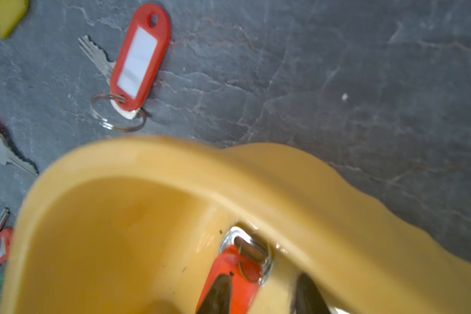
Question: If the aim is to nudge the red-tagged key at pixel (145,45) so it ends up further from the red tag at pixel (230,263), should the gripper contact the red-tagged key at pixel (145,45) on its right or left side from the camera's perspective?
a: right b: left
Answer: a

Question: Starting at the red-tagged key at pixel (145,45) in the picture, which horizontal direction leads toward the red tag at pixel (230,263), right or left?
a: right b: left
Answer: a

